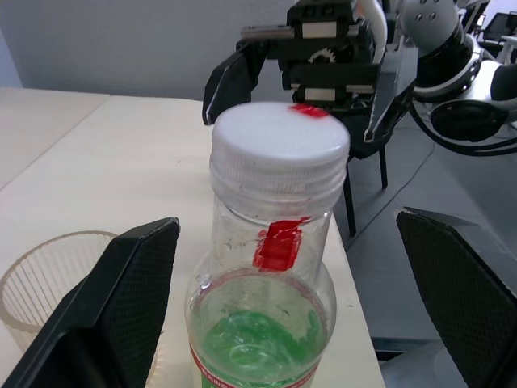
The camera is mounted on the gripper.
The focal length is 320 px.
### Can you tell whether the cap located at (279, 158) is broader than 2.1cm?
Yes

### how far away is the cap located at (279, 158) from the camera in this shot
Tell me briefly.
Maybe 7.2cm.

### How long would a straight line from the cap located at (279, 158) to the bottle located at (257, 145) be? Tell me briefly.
Just about 0.7cm.

